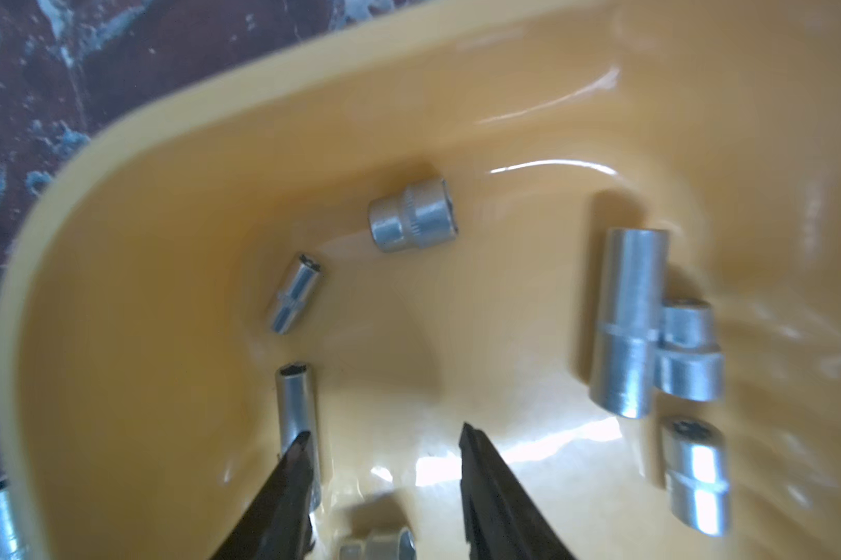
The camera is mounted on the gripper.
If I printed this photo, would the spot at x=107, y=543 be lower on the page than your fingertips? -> yes
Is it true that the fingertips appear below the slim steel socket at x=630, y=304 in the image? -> yes
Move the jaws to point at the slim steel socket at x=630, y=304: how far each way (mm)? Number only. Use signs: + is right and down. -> +65, -33
